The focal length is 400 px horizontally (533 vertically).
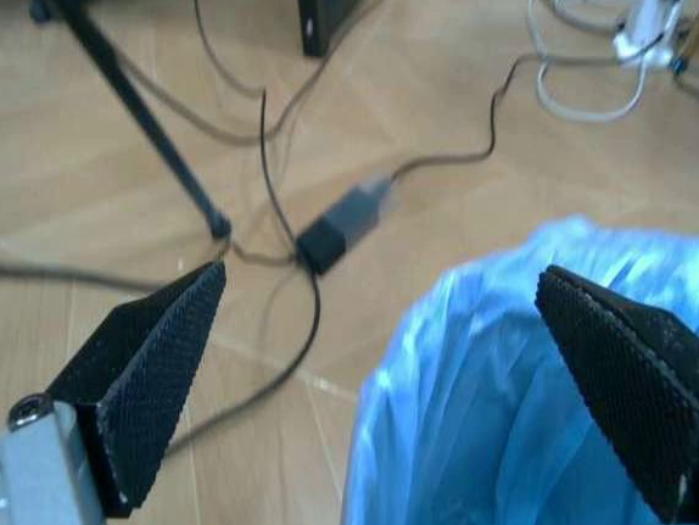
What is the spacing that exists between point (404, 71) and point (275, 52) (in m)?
0.336

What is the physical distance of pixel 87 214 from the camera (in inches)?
26.77

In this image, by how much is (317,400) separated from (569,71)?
29.82 inches

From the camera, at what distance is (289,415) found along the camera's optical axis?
44.2 cm

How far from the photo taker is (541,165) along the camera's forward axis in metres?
0.661

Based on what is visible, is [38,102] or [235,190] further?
[38,102]

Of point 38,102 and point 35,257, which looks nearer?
point 35,257

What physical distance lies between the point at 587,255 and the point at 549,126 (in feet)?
1.972

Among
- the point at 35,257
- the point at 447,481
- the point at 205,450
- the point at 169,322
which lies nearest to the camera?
the point at 169,322

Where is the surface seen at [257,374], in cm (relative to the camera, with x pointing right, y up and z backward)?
(-11.0, -10.2, -47.5)

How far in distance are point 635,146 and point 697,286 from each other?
1.982 ft

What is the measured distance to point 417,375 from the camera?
0.188 metres

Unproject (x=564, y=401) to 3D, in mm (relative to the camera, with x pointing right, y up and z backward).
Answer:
(137, -66, -247)

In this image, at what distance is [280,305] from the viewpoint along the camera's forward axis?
1.752 feet

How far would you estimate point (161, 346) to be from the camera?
9.2 centimetres

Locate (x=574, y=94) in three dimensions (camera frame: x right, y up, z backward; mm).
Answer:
(447, 250, -779)

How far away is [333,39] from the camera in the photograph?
1013 mm

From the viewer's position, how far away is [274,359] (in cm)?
48.6

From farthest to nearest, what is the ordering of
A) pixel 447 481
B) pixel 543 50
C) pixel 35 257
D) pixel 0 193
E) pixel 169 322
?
pixel 543 50, pixel 0 193, pixel 35 257, pixel 447 481, pixel 169 322

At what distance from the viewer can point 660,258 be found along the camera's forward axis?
0.194m

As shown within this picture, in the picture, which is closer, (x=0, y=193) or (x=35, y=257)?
(x=35, y=257)

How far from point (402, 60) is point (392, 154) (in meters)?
0.297

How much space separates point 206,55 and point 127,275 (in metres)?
0.603
